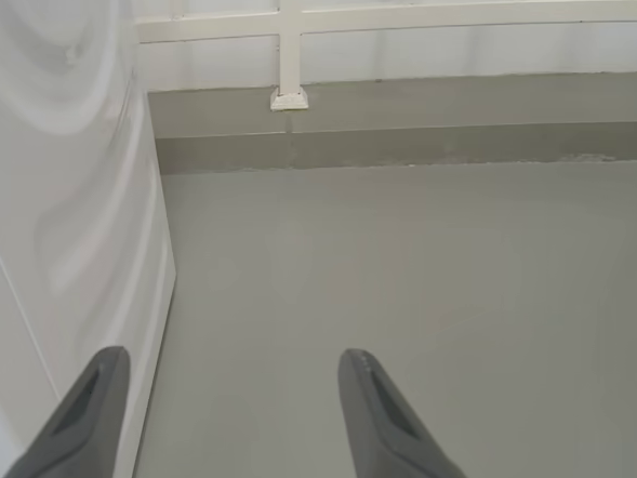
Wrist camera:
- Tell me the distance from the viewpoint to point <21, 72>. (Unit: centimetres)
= 29.4
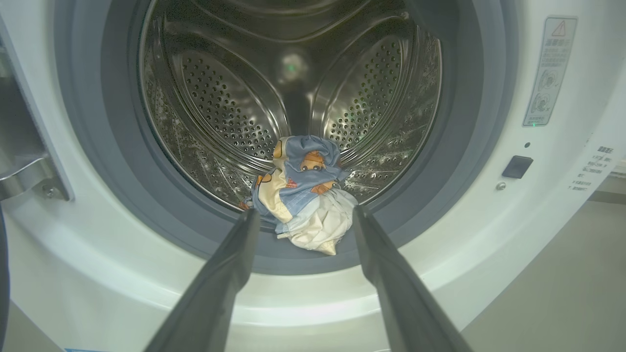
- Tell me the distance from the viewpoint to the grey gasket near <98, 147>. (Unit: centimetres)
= 17.5
